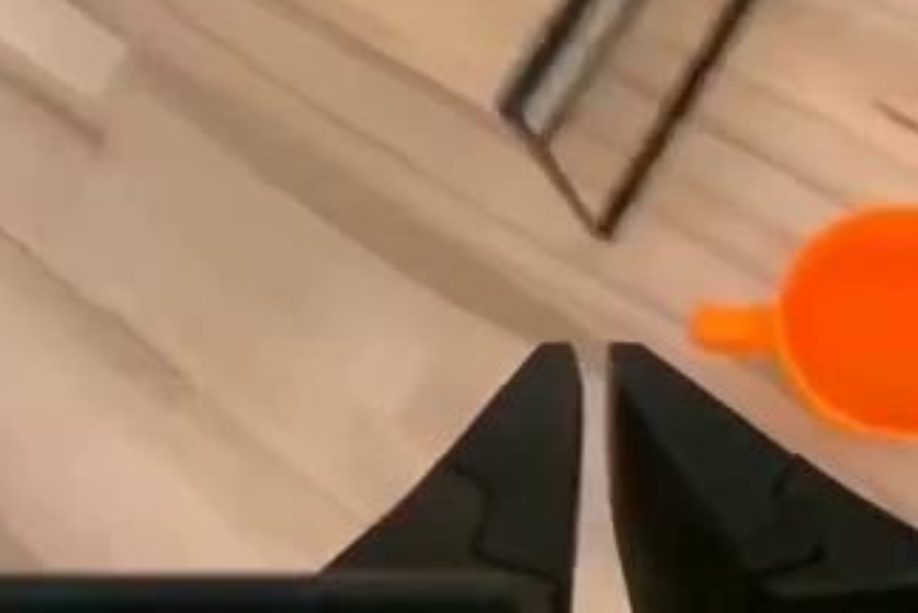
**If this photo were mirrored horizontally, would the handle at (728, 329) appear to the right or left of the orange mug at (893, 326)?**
Right

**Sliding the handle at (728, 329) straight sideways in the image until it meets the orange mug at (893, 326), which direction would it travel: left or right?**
Right

